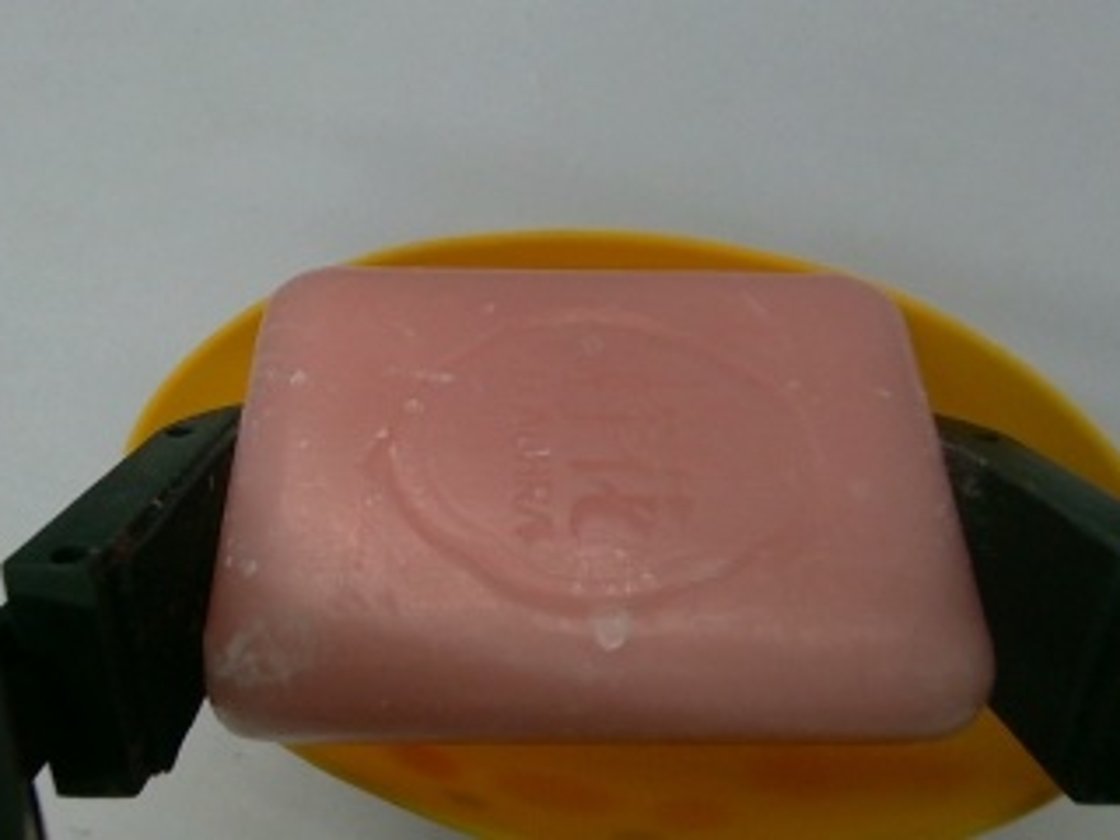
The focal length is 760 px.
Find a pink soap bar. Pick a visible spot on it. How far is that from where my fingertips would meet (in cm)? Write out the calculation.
Where the fingertips would meet: pixel (566, 463), depth ≈ 11.2 cm
Pink soap bar: pixel (593, 530), depth ≈ 7.2 cm
Ahead = object depth - fingertip depth = 7.2 - 11.2 = -4.0 cm
Right of the fingertips ≈ -0.1 cm
Down from the fingertips ≈ 0.4 cm
Straight-line distance = sqrt(ahead^2 + right^2 + down^2) = sqrt((-4.0)^2 + (-0.1)^2 + 0.4^2) = 4.0 cm
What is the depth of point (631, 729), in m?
0.07
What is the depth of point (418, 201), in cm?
17.8
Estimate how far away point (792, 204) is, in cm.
16.3
